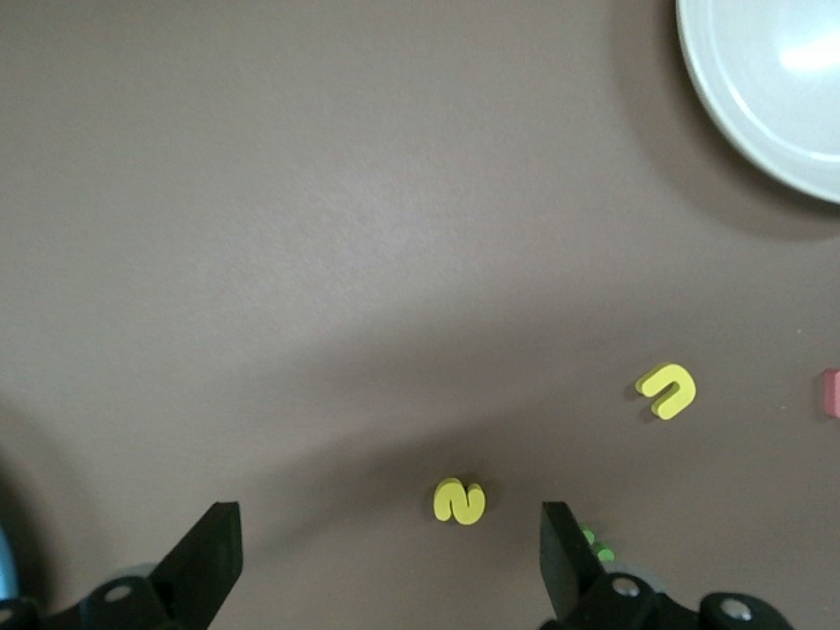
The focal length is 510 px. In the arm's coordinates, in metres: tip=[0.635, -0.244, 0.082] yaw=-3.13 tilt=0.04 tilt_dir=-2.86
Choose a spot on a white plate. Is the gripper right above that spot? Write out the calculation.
White plate: pixel (763, 58)
Where the gripper would land: (396, 432)
Offset right in the picture ≈ 0.181 m
Offset up in the picture ≈ 0.181 m
Picture right, in the arm's axes = (cos(yaw), sin(yaw)) = (cos(-3.13), sin(-3.13)) = (-1.000, -0.012)
Picture up, in the arm's axes = (-sin(yaw), cos(yaw)) = (0.012, -1.000)
Move = offset right × picture right + offset up × picture up = 0.181 × (-1.000, -0.012) + 0.181 × (0.012, -1.000) = (-0.179, -0.183) m
Goal = tip + move = (0.635, -0.244) + (-0.179, -0.183) = (0.456, -0.427) m
Length of the move = √((-0.179)² + (-0.183)²) = 0.256 m
Lined up (within 0.02 m)? 0.256 ≥ 0.02, so no
